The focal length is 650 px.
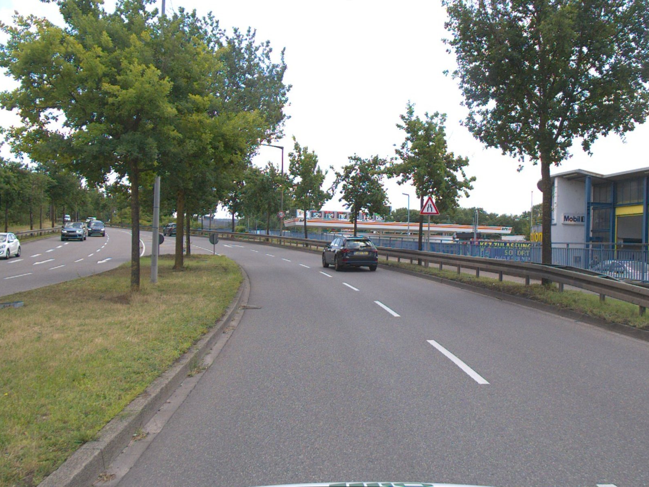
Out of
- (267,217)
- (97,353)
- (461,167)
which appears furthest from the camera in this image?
(267,217)

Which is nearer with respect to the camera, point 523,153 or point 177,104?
point 177,104

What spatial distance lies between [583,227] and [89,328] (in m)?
36.5

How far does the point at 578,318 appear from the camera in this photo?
12.0 m

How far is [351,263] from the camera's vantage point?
27.1 meters

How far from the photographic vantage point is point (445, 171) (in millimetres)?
27021

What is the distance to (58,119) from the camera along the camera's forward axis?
1502 cm

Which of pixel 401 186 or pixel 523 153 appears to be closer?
pixel 523 153

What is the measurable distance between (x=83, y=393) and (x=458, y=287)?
47.2 feet

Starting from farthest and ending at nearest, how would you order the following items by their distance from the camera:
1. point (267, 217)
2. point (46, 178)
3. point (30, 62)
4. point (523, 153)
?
1. point (46, 178)
2. point (267, 217)
3. point (523, 153)
4. point (30, 62)

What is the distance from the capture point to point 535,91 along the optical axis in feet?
55.8

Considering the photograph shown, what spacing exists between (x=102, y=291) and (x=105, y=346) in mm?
8672

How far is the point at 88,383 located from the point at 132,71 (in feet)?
29.9

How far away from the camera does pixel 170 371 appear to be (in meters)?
6.84

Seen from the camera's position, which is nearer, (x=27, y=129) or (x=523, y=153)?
(x=27, y=129)

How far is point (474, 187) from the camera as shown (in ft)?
94.5

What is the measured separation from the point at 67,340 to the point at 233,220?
67172 mm

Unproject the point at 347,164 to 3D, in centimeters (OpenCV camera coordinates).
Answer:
(141, -468, 4102)

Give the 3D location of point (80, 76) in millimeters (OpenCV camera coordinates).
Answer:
(-5297, -3445, 14386)

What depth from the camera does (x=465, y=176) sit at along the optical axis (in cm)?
2903

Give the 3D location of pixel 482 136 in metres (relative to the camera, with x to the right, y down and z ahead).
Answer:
(4.47, -2.89, 18.36)

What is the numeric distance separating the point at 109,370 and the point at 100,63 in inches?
336

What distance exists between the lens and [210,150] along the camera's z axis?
14.8 meters
